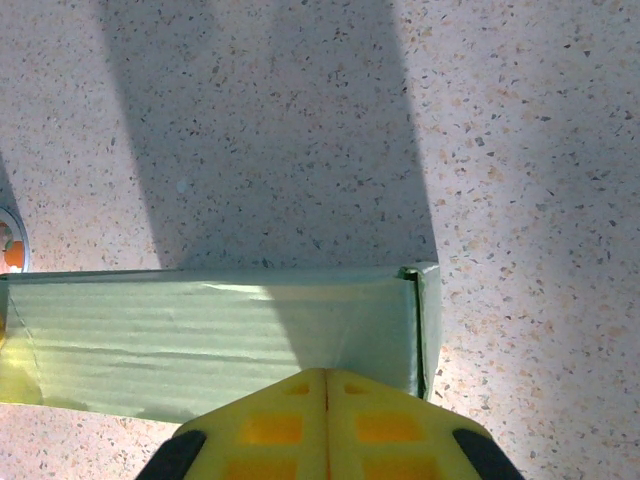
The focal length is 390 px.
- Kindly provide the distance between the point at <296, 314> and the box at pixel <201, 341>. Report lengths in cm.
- I'd say 2.9 centimetres.
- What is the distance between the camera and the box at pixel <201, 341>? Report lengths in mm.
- Roughly 107 millimetres.
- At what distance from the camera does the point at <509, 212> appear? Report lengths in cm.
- I'd say 17.6 centimetres.
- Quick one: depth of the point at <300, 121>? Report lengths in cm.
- 21.1 centimetres from the camera.
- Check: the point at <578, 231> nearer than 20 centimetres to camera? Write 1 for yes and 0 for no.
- 1
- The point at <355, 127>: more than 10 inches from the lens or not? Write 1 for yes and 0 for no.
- 0
